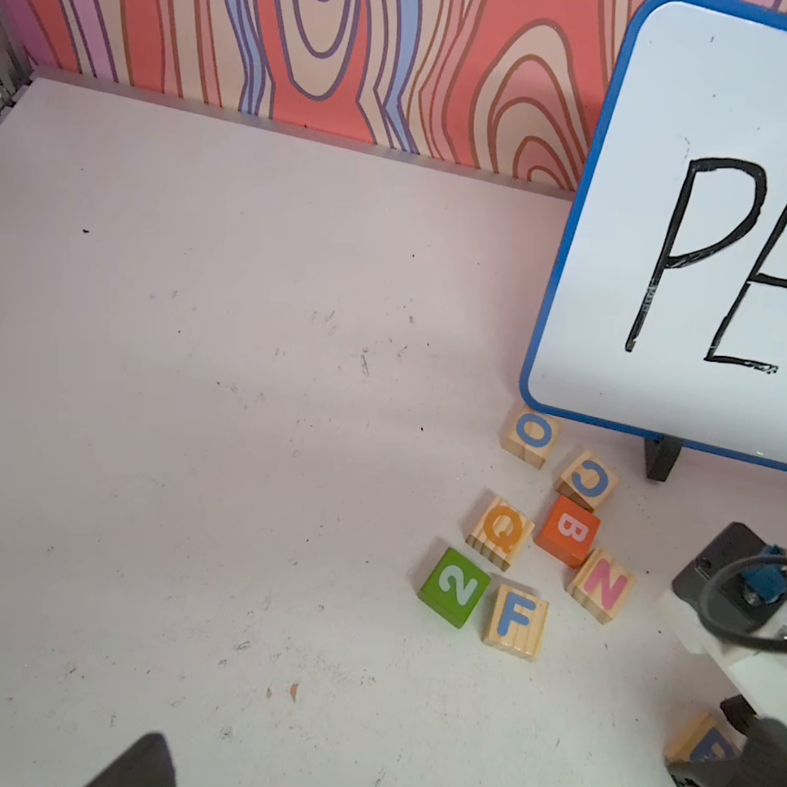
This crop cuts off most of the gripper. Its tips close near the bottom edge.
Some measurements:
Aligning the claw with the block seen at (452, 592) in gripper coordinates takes 9 mm to the right and 111 mm down.
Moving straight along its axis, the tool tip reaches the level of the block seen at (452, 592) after 175 mm.
